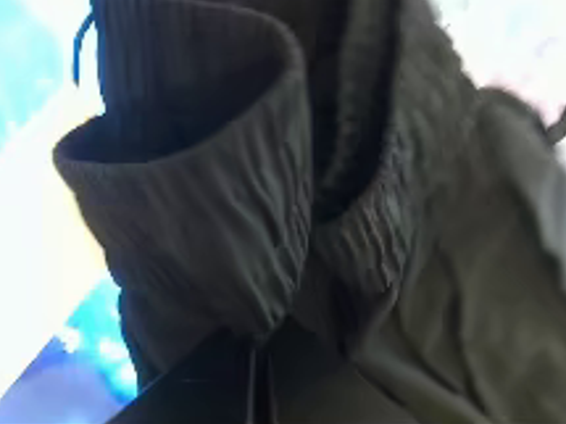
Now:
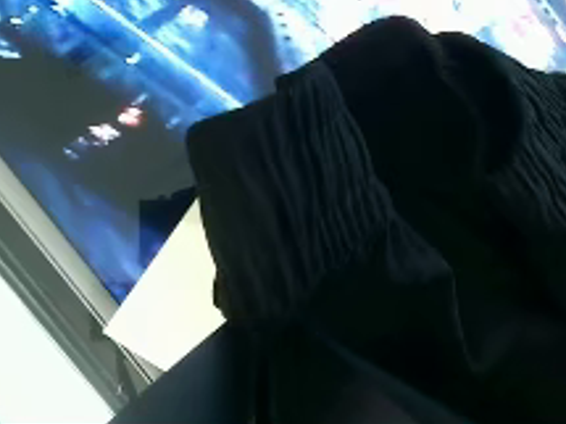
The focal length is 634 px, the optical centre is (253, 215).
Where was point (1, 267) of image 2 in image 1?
out of view
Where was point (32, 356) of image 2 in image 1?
out of view
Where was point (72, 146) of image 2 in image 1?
out of view
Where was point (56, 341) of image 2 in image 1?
out of view
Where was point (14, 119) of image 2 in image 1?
out of view
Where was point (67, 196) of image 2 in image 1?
out of view
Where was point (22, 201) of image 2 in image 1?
out of view
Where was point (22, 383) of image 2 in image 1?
out of view
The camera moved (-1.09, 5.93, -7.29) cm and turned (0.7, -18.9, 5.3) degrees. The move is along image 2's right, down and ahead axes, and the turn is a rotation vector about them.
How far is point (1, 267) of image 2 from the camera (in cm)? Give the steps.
In image 1: out of view, so can't triangulate
Depth ≈ 29.4 cm
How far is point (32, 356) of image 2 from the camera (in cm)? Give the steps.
In image 1: out of view, so can't triangulate
Depth ≈ 29.5 cm
